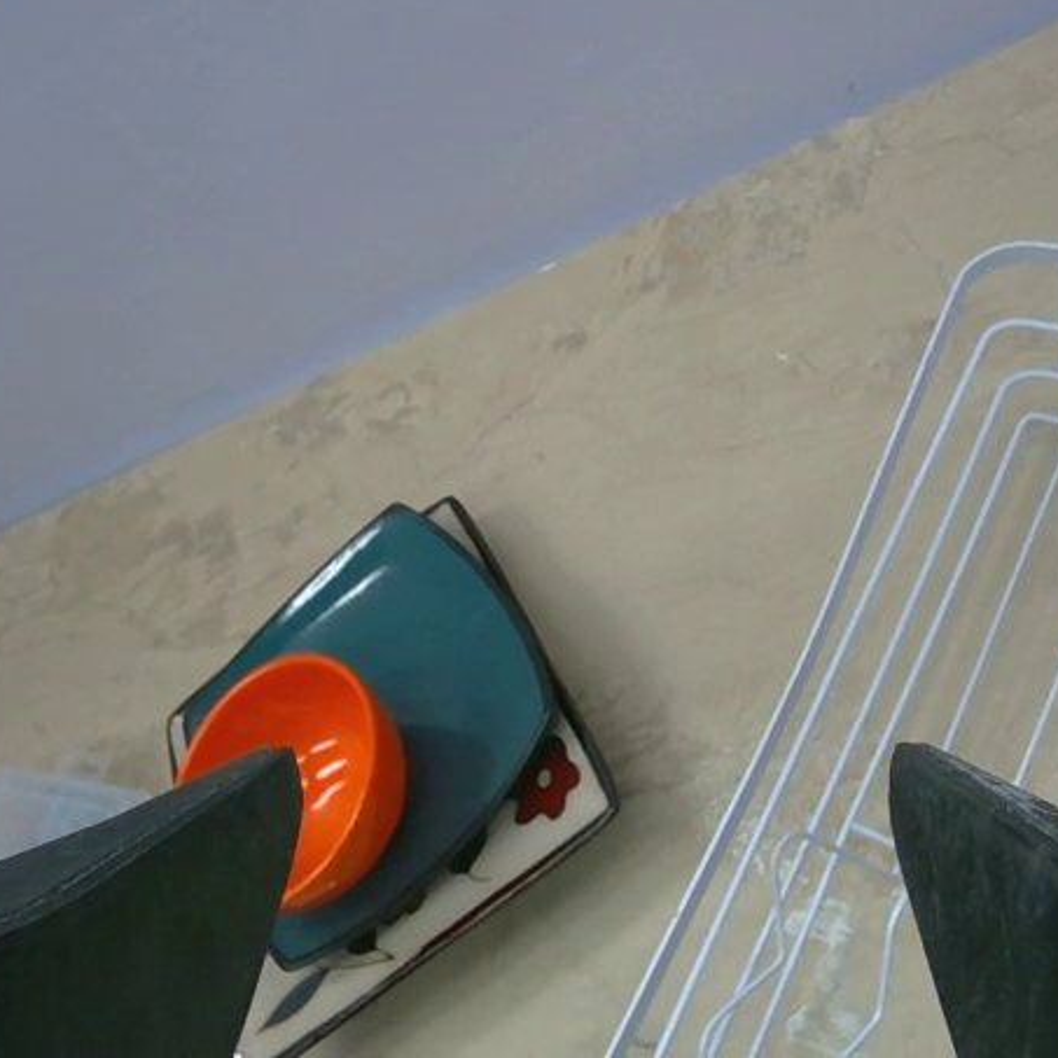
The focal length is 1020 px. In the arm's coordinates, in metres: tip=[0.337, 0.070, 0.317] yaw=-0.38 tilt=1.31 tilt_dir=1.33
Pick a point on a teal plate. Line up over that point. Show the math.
Teal plate: pixel (400, 608)
Where the gripper would land: (955, 975)
Gap right in the picture: about -0.231 m
Gap up in the picture: about 0.179 m
Picture right, in the arm's axes = (cos(yaw), sin(yaw)) = (cos(-0.38), sin(-0.38)) = (0.929, -0.371)
Picture up, in the arm's axes = (-sin(yaw), cos(yaw)) = (0.371, 0.929)
Move = gap right * picture right + gap up * picture up = -0.231 * (0.929, -0.371) + 0.179 * (0.371, 0.929) = (-0.148, 0.252) m
New position = tip + move = (0.337, 0.070) + (-0.148, 0.252) = (0.189, 0.322) m
Distance to move = sqrt((-0.148)^2 + 0.252^2) = 0.292 m
Lined up to begin with (within 0.02 m)? 0.292 >= 0.02, so no
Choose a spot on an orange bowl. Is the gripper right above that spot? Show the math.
Orange bowl: pixel (304, 708)
Where the gripper would land: (955, 975)
Gap right in the picture: about -0.251 m
Gap up in the picture: about 0.117 m
Picture right, in the arm's axes = (cos(yaw), sin(yaw)) = (cos(-0.38), sin(-0.38)) = (0.929, -0.371)
Picture up, in the arm's axes = (-sin(yaw), cos(yaw)) = (0.371, 0.929)
Move = gap right * picture right + gap up * picture up = -0.251 * (0.929, -0.371) + 0.117 * (0.371, 0.929) = (-0.190, 0.202) m
New position = tip + move = (0.337, 0.070) + (-0.190, 0.202) = (0.147, 0.272) m
Distance to move = sqrt((-0.190)^2 + 0.202^2) = 0.277 m
Lined up (within 0.02 m)? 0.277 >= 0.02, so no
